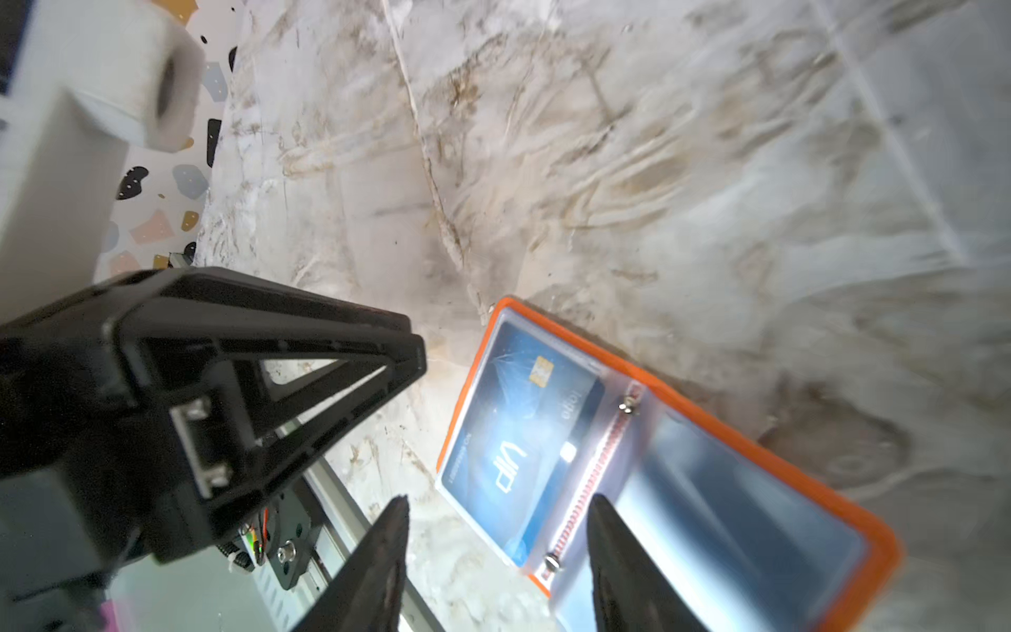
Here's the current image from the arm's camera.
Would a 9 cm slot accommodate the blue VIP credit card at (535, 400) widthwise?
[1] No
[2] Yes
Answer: 2
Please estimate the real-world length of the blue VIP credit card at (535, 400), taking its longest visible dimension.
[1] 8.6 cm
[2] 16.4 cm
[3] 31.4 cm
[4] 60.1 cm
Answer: 1
